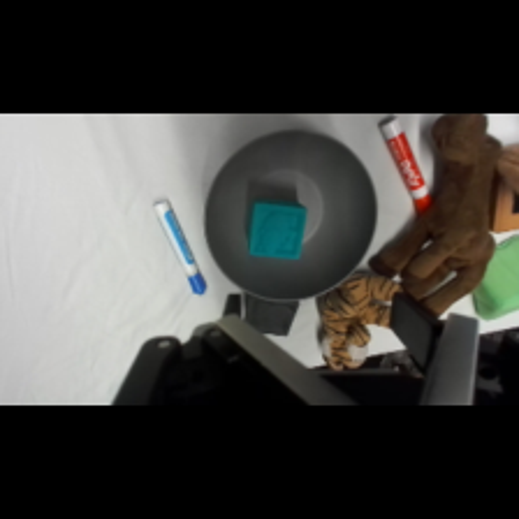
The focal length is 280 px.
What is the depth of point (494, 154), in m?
0.272
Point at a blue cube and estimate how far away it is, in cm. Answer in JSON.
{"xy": [276, 228], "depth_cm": 29.7}
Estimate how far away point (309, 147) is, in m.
0.279
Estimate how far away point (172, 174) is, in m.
0.317
